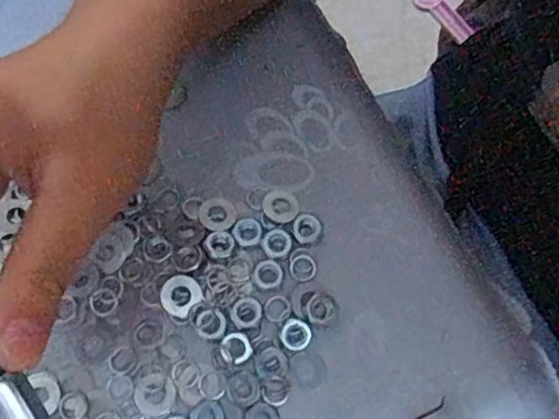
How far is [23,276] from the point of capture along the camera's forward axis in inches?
6.54

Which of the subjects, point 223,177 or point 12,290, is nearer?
point 12,290

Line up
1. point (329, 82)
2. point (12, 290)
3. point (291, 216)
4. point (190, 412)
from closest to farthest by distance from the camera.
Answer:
point (12, 290) → point (190, 412) → point (291, 216) → point (329, 82)

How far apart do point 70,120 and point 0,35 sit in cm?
16.2

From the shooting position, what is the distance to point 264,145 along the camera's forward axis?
11.17 inches

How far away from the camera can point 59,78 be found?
7.00 inches

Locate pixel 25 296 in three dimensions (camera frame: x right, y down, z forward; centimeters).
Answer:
(-7.0, 2.4, 16.5)

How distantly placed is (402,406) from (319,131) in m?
0.128

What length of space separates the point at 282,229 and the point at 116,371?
90mm

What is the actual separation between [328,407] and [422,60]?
1.078 meters

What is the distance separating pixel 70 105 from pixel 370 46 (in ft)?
3.605

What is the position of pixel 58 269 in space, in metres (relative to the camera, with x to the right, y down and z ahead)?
(-0.063, 0.017, 0.171)

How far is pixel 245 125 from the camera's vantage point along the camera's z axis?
0.939 ft

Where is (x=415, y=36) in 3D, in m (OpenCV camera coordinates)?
(0.270, -0.344, 1.213)

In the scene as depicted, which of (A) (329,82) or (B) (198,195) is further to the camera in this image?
(A) (329,82)

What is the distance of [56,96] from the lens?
0.576ft

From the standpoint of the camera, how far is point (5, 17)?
30.7 cm

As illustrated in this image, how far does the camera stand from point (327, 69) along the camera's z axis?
305 millimetres

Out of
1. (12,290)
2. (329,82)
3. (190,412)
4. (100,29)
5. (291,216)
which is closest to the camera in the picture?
(12,290)

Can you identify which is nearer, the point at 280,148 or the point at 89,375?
the point at 89,375

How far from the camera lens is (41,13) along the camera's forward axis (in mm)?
312

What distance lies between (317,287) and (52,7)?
0.201 metres

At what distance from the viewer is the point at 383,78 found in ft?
3.973
